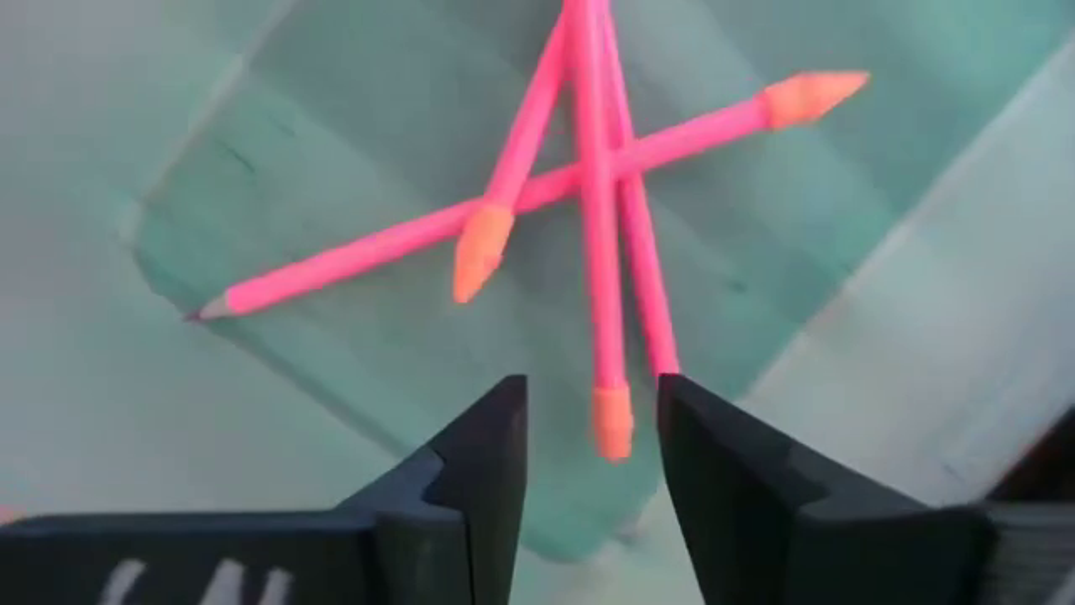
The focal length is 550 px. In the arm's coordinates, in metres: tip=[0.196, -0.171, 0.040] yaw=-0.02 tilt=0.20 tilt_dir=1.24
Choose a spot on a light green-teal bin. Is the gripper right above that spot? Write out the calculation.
Light green-teal bin: at (232, 131)
Spot straight below the gripper: (572, 335)
Offset right in the image ~ -0.091 m
Offset up in the image ~ 0.057 m
Image right, in the arm's axes = (cos(yaw), sin(yaw)) = (cos(-0.02), sin(-0.02)) = (1.000, -0.020)
Image up, in the arm's axes = (-sin(yaw), cos(yaw)) = (0.020, 1.000)
Move = offset right * image right + offset up * image up = -0.091 * (1.000, -0.020) + 0.057 * (0.020, 1.000) = (-0.090, 0.059) m
Target = tip + move = (0.196, -0.171) + (-0.090, 0.059) = (0.106, -0.112) m
Length of the move = sqrt((-0.090)**2 + 0.059**2) = 0.108 m
Lined up (within 0.02 m)? 0.108 >= 0.02, so no
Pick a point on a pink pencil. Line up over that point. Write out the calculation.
Pink pencil: at (659, 330)
Spot straight below the gripper: (572, 335)
Offset right in the image ~ 0.024 m
Offset up in the image ~ 0.002 m
Image right, in the arm's axes = (cos(yaw), sin(yaw)) = (cos(-0.02), sin(-0.02)) = (1.000, -0.020)
Image up, in the arm's axes = (-sin(yaw), cos(yaw)) = (0.020, 1.000)
Move = offset right * image right + offset up * image up = 0.024 * (1.000, -0.020) + 0.002 * (0.020, 1.000) = (0.024, 0.002) m
Target = tip + move = (0.196, -0.171) + (0.024, 0.002) = (0.220, -0.169) m
Length of the move = sqrt(0.024**2 + 0.002**2) = 0.024 m
Lined up already (within 0.02 m)? 0.024 >= 0.02, so no
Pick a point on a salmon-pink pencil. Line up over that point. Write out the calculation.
Salmon-pink pencil: at (800, 98)
Spot straight below the gripper: (572, 335)
Offset right in the image ~ 0.058 m
Offset up in the image ~ 0.066 m
Image right, in the arm's axes = (cos(yaw), sin(yaw)) = (cos(-0.02), sin(-0.02)) = (1.000, -0.020)
Image up, in the arm's axes = (-sin(yaw), cos(yaw)) = (0.020, 1.000)
Move = offset right * image right + offset up * image up = 0.058 * (1.000, -0.020) + 0.066 * (0.020, 1.000) = (0.059, 0.065) m
Target = tip + move = (0.196, -0.171) + (0.059, 0.065) = (0.255, -0.106) m
Length of the move = sqrt(0.059**2 + 0.065**2) = 0.088 m
Lined up already (within 0.02 m)? 0.088 >= 0.02, so no
